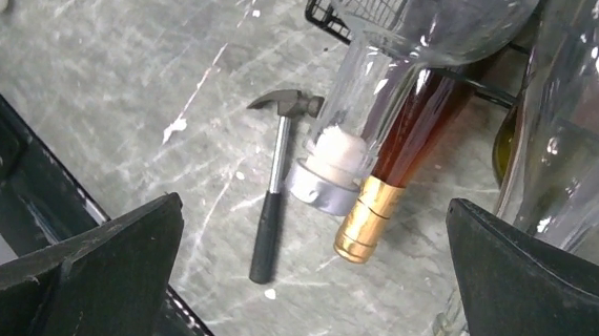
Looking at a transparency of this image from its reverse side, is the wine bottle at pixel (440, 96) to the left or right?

left

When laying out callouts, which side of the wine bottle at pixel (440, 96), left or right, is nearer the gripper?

left

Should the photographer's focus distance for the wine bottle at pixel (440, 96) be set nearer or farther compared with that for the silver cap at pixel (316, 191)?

farther

